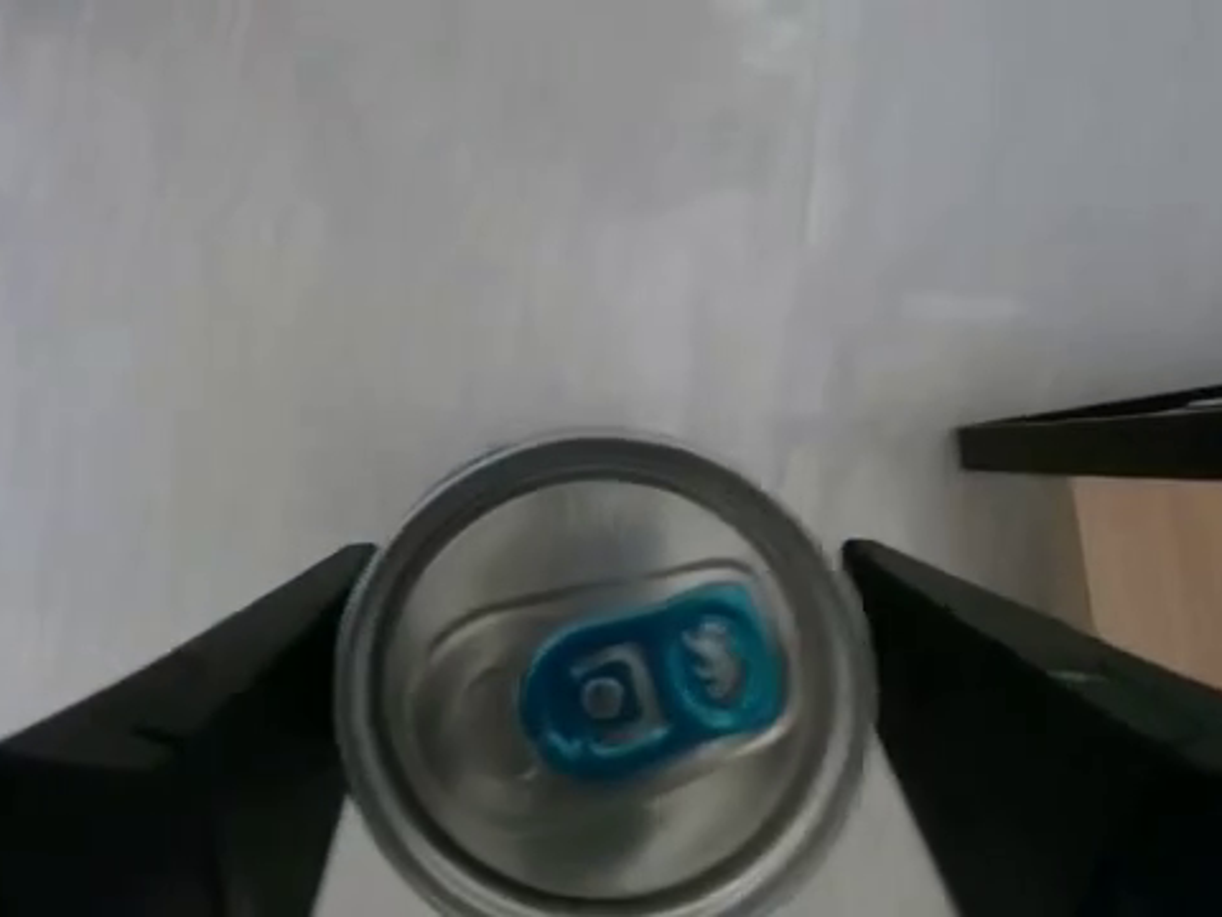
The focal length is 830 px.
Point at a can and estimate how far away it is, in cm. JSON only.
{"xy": [602, 696], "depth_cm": 7.9}
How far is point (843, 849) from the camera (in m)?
0.212
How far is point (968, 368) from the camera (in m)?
0.210
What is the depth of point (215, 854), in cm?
6.2
